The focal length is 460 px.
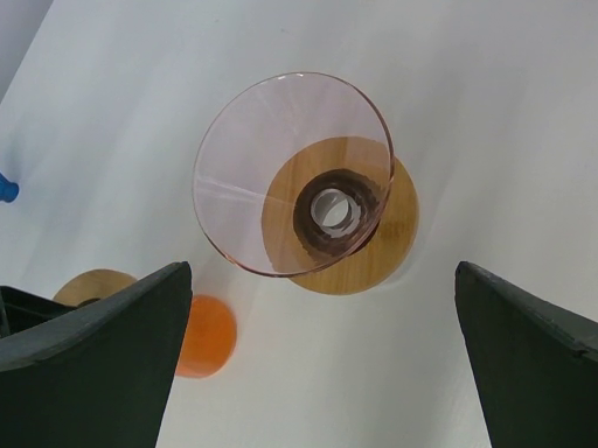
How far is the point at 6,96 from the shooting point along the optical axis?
75.2 centimetres

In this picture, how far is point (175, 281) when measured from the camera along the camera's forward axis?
0.445 ft

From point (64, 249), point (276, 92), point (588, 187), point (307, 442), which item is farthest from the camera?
point (64, 249)

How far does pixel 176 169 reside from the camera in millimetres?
586

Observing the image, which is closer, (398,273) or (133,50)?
(398,273)

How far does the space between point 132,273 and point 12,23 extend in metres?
0.493

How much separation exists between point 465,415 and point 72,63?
2.351 feet

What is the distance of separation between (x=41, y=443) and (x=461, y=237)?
1.351 feet

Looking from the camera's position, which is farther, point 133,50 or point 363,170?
point 133,50

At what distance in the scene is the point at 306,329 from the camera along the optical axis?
0.474 metres

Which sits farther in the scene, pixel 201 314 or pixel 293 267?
pixel 201 314

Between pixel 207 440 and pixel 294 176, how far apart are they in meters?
0.312

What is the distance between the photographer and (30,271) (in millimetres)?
643

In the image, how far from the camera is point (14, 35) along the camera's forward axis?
0.761 metres

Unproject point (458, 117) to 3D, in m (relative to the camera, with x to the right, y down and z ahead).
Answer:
(0.165, -0.111, 0.462)

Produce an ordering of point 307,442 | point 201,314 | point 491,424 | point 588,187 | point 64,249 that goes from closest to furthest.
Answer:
point 491,424 → point 588,187 → point 307,442 → point 201,314 → point 64,249

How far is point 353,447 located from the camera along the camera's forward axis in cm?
43.1

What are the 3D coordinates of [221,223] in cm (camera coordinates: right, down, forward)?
(-4.5, 0.0, 27.3)

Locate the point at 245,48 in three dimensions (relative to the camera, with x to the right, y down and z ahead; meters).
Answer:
(-0.068, -0.226, 0.589)

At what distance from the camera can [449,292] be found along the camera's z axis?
42.8cm

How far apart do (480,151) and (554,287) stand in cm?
14.7

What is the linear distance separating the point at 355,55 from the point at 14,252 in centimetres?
54.1

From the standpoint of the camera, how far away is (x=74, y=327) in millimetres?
93
